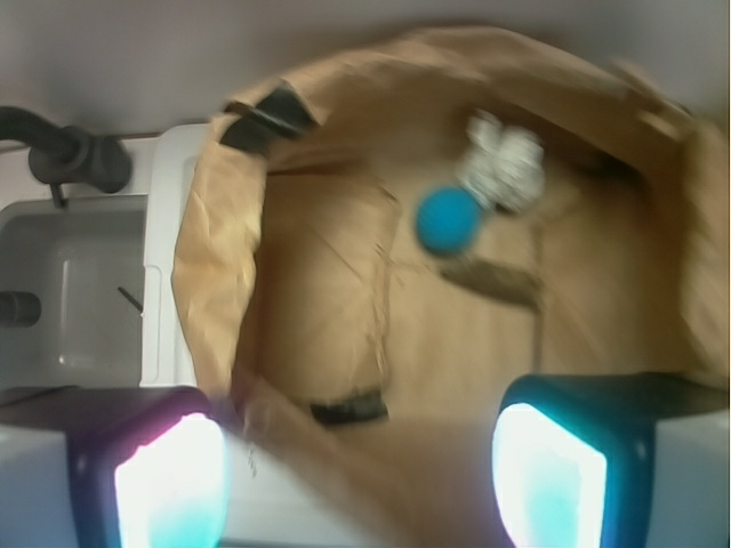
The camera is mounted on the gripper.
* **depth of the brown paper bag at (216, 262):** 5.9 inches
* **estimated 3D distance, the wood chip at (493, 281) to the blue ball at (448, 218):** 2.1 inches
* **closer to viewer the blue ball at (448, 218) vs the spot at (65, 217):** the blue ball at (448, 218)
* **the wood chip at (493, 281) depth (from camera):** 9.4 inches
